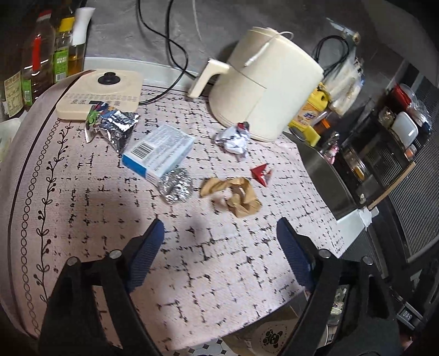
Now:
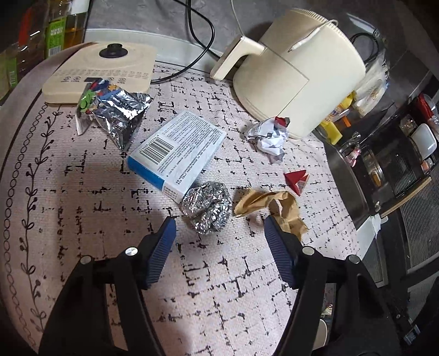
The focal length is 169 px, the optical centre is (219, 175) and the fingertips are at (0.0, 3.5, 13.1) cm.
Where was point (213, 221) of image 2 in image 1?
[177, 192]
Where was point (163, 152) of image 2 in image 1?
[147, 151]
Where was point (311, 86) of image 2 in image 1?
[270, 94]
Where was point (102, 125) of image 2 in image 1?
[104, 135]
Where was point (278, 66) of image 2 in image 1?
[240, 81]
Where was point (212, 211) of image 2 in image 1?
[176, 185]
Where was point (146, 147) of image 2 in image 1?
[135, 148]
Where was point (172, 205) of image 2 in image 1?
[153, 188]
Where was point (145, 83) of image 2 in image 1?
[135, 104]
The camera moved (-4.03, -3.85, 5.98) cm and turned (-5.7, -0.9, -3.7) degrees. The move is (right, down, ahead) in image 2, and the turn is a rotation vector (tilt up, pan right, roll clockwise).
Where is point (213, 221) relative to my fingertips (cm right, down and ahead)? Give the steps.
In image 1: (177, 192)
Lens distortion: small
Corrected for the turn = (177, 192) rotated by (5.7, 0.9, 3.7) degrees = (180, 172)
Shift in y = 172 - 221 = -49 px
Pixels from centre = 172 - 175 = -3 px
Depth = (focal length * move down - pixels from centre * move ahead) / shift = (169 * (-3.85) - (-3) * 5.98) / (-49) = (-650.65 - (-17.94)) / (-49) = -632.71 / (-49) = 12.9 cm
Right of the camera = (x - centre x) * depth / focal length = (213 - 219) * 12.9 / 169 = -0.5 cm
Down from the camera = (y - centre y) * depth / focal length = (221 - 175) * 12.9 / 169 = 3.5 cm
From the fingertips = (right, down, depth) - fingertips = (-0.5, 3.5, 12.9) - (0.0, 3.5, 13.1) = (-0.5, 0.0, -0.2) cm
If I closed now, would that point be between the fingertips? yes
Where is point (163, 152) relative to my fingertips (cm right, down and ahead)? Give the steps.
In image 1: (147, 151)
Lens distortion: too large to triangulate
Estimated depth ~ 15.4 cm
Right of the camera ~ -5.3 cm
Down from the camera ~ -2.2 cm
From the fingertips = (right, down, depth) - fingertips = (-5.3, -2.2, 15.4) - (0.0, 3.5, 13.1) = (-5.3, -5.7, 2.3) cm
If I closed now, would that point be between the fingertips? no
